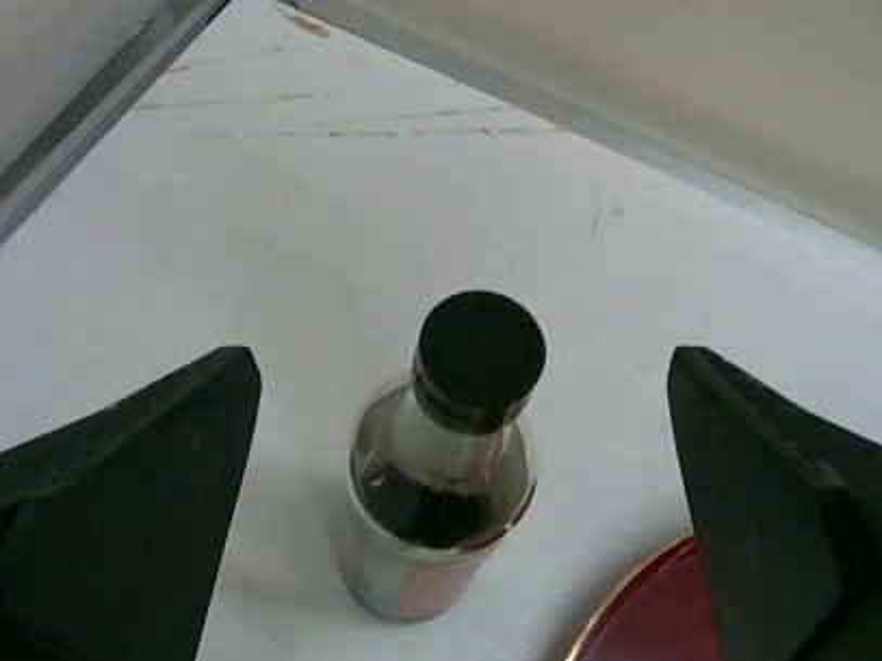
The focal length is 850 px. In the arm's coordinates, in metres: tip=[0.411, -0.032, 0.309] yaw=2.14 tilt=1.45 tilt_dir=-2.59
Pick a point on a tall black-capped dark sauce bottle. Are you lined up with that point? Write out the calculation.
Tall black-capped dark sauce bottle: at (443, 467)
Going straight down, the gripper lands at: (349, 642)
Error right in the image ~ 0.011 m
Error up in the image ~ 0.015 m
Image right, in the arm's axes = (cos(yaw), sin(yaw)) = (cos(2.14), sin(2.14)) = (-0.539, 0.842)
Image up, in the arm's axes = (-sin(yaw), cos(yaw)) = (-0.842, -0.539)
Move = error right * image right + error up * image up = 0.011 * (-0.539, 0.842) + 0.015 * (-0.842, -0.539) = (-0.019, 0.001) m
Target = tip + move = (0.411, -0.032) + (-0.019, 0.001) = (0.392, -0.031) m
Distance to move = sqrt((-0.019)**2 + 0.001**2) = 0.019 m
Lined up (within 0.02 m)? 0.019 < 0.02, so yes
